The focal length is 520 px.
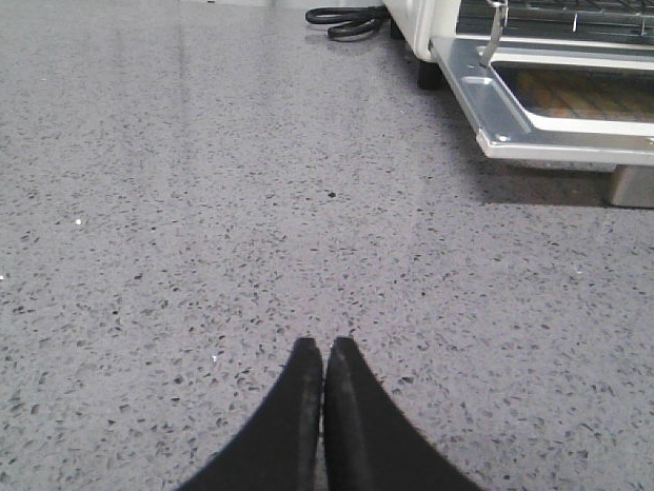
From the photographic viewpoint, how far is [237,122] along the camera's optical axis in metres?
0.33

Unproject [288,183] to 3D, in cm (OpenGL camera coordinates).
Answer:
(-2.0, 3.2, -26.9)

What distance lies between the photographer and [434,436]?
0.16m

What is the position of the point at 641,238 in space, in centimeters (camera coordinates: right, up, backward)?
(14.8, 0.3, -24.7)

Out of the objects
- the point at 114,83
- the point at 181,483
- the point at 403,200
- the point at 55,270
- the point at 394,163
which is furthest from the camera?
the point at 114,83

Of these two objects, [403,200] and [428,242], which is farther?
[403,200]

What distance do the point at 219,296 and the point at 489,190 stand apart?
0.16 metres

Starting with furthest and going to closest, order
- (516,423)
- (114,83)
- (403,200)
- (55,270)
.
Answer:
1. (114,83)
2. (403,200)
3. (55,270)
4. (516,423)

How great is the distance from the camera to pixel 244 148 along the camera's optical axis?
0.983 ft

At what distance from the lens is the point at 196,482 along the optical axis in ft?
0.21

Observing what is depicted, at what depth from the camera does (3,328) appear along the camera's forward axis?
180 millimetres

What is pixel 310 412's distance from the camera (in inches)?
3.24

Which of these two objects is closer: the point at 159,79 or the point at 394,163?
the point at 394,163

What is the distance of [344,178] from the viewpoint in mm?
277

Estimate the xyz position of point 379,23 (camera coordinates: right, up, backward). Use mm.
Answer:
(54, 227, -527)

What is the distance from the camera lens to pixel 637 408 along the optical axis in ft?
0.55

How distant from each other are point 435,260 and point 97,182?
0.17m

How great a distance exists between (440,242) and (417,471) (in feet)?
0.57

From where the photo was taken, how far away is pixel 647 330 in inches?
7.77

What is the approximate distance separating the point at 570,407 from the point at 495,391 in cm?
2.3

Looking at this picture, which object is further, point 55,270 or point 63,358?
point 55,270

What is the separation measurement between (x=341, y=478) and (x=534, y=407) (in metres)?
0.12
